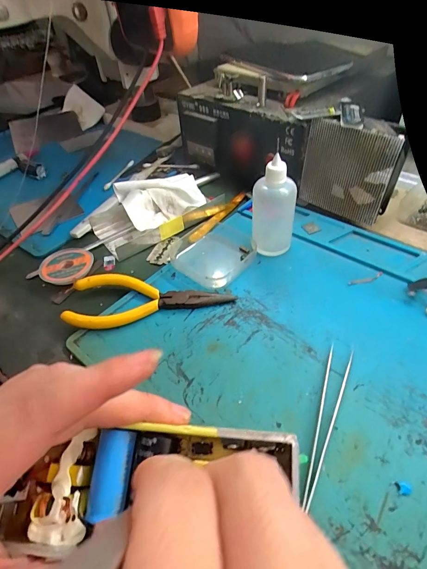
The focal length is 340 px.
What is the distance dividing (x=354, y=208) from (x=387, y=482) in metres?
0.237

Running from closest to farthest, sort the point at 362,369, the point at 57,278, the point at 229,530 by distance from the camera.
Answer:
the point at 229,530
the point at 362,369
the point at 57,278

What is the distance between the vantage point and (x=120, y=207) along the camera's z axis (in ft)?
1.142

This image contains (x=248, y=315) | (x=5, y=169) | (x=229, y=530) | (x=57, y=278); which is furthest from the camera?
(x=5, y=169)

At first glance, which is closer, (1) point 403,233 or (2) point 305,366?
(2) point 305,366

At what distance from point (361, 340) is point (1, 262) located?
0.317m

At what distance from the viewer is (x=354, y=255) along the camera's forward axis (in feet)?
0.957

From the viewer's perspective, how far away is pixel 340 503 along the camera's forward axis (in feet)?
0.551

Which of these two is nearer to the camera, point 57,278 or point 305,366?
point 305,366

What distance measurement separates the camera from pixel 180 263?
0.970 ft

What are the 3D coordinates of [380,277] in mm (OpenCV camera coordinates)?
(135, -5, 271)

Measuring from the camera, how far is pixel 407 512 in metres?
0.164

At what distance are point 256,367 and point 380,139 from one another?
20.3 cm

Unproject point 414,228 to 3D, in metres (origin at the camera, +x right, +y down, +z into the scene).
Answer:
(0.191, -0.053, 0.319)

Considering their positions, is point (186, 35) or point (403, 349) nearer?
point (403, 349)

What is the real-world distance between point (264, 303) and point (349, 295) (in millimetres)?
66

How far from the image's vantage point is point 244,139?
0.335 metres

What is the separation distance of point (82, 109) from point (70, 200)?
0.263 m

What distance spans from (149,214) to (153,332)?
5.95 inches

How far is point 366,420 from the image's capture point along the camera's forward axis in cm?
19.5

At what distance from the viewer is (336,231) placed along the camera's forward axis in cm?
31.3

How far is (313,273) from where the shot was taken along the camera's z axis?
0.279 m

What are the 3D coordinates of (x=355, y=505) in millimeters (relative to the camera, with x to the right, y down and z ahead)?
(71, 110, 167)
